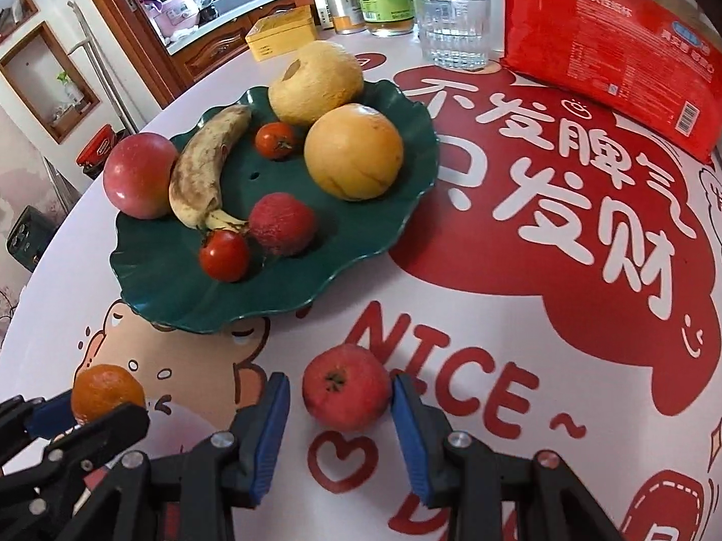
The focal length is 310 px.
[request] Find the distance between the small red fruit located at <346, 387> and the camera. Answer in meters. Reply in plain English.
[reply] The camera is separated from the small red fruit located at <346, 387> by 0.106 meters.
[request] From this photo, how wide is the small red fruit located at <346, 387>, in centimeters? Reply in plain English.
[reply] In reality, the small red fruit located at <346, 387> is 3.2 centimeters wide.
